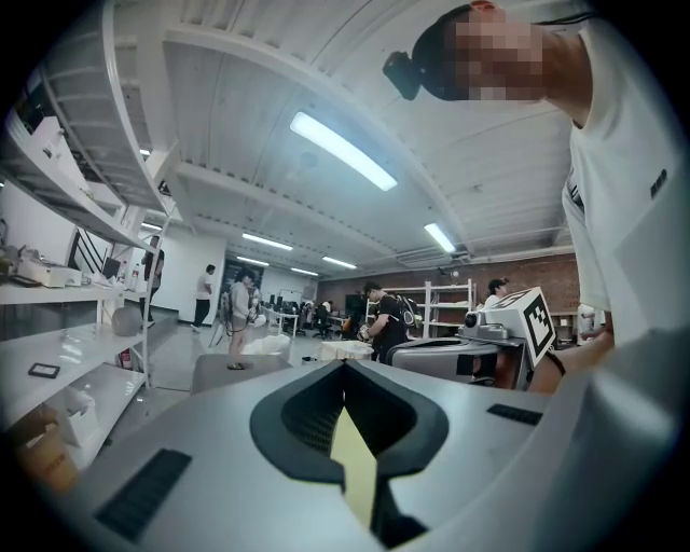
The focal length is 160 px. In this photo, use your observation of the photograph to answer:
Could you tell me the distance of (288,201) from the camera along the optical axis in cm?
271.3

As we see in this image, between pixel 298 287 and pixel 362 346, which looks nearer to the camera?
pixel 362 346

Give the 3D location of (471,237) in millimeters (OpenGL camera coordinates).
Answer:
(2875, 929, -3049)

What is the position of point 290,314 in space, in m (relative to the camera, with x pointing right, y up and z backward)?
(-1.725, -1.154, -5.117)

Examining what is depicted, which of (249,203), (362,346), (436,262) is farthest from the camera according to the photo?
(436,262)

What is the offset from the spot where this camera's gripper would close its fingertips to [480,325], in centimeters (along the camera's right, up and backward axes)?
(15.3, -0.1, -4.5)

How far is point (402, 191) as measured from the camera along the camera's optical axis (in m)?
2.22

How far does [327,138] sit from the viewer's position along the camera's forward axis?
116.9 cm

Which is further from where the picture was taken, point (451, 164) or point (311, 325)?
point (311, 325)

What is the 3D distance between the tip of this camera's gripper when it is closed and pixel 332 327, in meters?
6.13

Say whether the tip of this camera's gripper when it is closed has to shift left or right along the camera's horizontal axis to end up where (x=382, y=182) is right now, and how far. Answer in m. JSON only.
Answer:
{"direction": "right", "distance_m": 0.424}

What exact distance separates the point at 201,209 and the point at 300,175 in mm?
2964

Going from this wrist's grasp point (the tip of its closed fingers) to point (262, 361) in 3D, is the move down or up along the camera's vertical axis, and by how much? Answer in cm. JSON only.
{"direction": "down", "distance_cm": 22.7}

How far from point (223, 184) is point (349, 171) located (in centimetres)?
199.8

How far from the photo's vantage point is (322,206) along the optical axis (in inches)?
114.11

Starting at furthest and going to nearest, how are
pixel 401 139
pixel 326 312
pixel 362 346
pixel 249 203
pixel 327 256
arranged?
1. pixel 326 312
2. pixel 327 256
3. pixel 249 203
4. pixel 362 346
5. pixel 401 139

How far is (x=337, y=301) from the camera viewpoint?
18.571 ft

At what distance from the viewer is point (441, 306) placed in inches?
143.48

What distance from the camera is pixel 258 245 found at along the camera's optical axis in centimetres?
503.6

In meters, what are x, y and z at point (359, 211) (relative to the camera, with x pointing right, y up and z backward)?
(0.305, 1.276, -2.946)

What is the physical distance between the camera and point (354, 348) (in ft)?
6.78

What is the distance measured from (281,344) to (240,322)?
2.476ft

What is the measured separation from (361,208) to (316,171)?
1.08 m

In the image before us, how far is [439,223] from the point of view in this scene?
2856mm

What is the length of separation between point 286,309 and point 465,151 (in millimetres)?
5526

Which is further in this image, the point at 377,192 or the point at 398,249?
the point at 398,249

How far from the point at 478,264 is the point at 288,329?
624.4 cm
